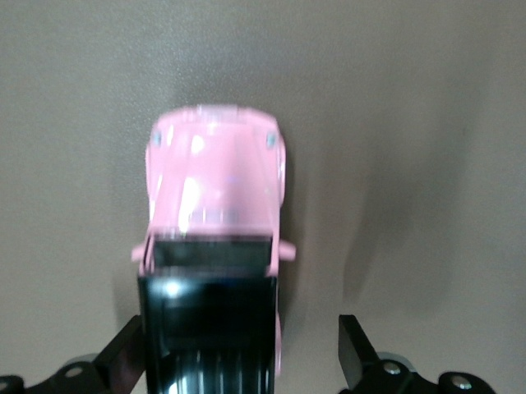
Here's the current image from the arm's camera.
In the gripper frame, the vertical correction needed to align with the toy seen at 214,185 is 2.8 inches up.
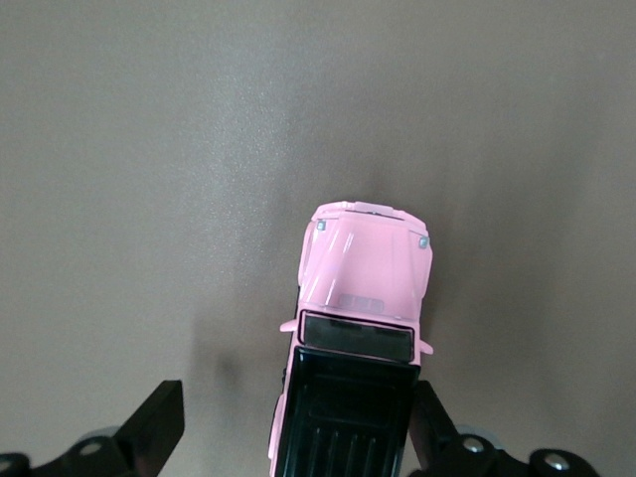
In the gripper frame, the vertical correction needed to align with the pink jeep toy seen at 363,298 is 1.7 inches up.
